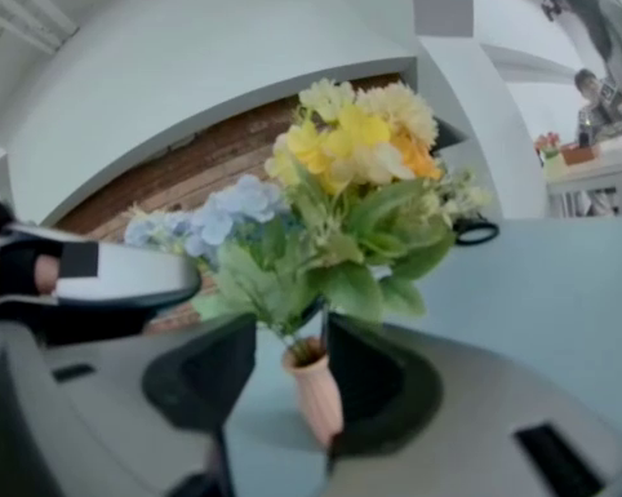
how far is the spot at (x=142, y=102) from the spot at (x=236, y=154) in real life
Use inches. 16.3 in
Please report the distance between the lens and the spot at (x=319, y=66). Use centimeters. 46.5 cm
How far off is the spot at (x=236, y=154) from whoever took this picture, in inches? 23.7 in
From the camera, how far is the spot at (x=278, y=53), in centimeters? 44.5 cm
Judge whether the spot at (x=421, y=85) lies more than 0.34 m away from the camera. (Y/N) Y
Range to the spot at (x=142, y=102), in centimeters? 41.1 cm
